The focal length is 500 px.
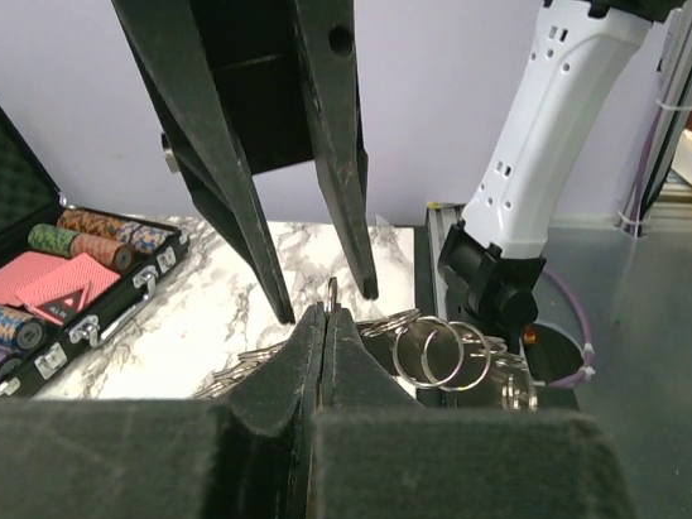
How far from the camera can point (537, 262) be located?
0.426 m

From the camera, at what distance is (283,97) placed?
0.185m

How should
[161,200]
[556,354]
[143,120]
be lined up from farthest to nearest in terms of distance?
[161,200] > [143,120] > [556,354]

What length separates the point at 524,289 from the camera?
0.421 meters

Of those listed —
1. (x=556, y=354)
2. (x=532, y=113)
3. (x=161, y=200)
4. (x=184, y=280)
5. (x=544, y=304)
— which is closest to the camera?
(x=532, y=113)

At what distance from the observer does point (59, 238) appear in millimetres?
632

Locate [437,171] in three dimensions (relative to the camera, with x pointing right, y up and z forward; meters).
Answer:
(0.137, 0.132, 0.736)

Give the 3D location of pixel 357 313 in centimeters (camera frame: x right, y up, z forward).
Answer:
(1.4, -6.3, 57.9)

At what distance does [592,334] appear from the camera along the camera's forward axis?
54.7cm

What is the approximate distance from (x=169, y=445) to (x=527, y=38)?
0.691 metres

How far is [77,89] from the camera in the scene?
0.706 metres

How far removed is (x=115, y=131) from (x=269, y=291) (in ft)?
2.298

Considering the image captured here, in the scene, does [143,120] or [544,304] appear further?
[143,120]

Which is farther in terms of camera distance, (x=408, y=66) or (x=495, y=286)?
(x=408, y=66)

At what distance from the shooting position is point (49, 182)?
0.707 m

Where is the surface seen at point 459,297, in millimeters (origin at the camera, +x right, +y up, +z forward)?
(104, -35, 456)

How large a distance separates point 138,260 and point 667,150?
70.8cm

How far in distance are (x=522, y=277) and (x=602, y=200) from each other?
389 millimetres

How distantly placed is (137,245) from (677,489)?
62.1cm

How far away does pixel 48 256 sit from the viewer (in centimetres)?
62.8

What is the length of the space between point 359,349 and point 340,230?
6.8 centimetres

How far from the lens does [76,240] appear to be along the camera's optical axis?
625 mm

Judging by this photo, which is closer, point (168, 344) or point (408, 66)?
point (168, 344)
